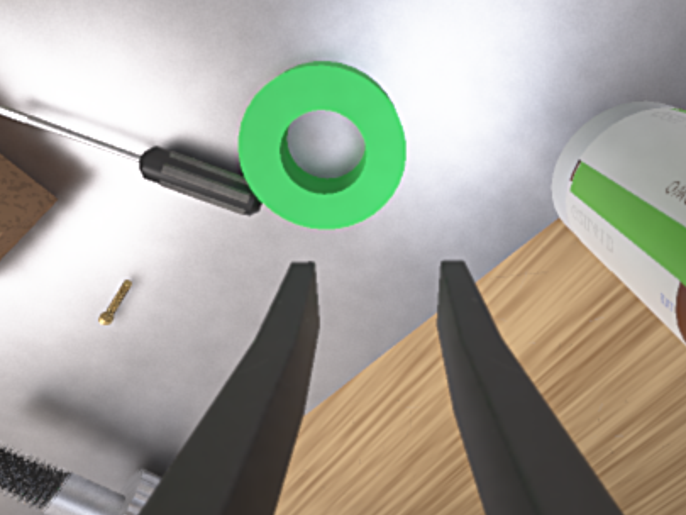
Find the left/right offset of the roll of tape @ (304, 187) relative to the tips of the gripper. Answer in cm.
Answer:
Left: 2.8 centimetres.
Specify the displacement of the fingertips to the bolt @ (61, 495), resolved along the gripper's left-right, up-down and forward-back axes. Answer in cm.
Answer:
Left: 15.8 centimetres, then down: 15.7 centimetres, then forward: 5.3 centimetres.
From the fingertips, how far forward (along the gripper axis) is the screwdriver @ (168, 170) (cm)?
Answer:
Approximately 7.3 centimetres.
I need to line up with the screwdriver @ (168, 170). How far sideways (cm)?
Answer:
Left: 7.9 centimetres.
